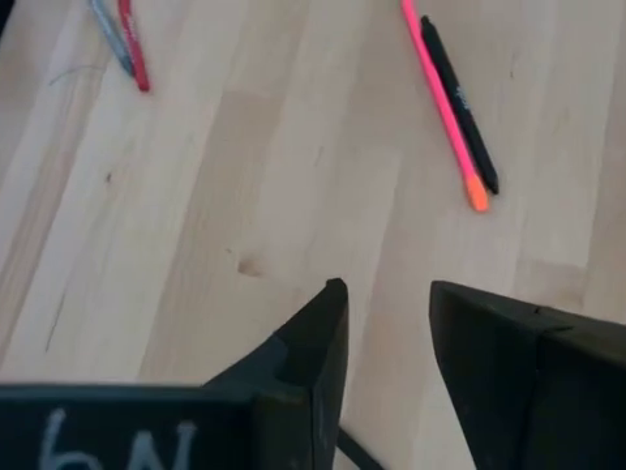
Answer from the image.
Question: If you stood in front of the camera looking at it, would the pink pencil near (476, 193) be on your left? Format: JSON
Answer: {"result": "yes"}

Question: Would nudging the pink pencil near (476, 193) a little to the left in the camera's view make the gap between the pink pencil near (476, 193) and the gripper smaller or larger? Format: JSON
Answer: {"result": "smaller"}

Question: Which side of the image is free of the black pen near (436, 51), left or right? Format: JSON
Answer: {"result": "left"}

